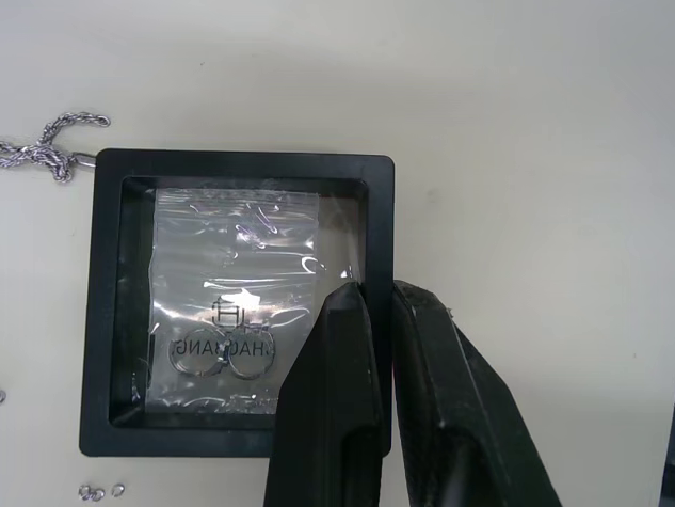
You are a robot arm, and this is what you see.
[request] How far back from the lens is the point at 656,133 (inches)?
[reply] 4.8 inches
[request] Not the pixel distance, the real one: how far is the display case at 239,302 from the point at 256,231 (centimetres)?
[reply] 1.8 centimetres
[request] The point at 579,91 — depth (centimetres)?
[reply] 12.1 centimetres
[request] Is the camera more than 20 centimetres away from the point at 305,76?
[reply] No
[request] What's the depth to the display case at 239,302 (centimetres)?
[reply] 10.1 centimetres
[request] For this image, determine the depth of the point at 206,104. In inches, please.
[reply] 4.5 inches
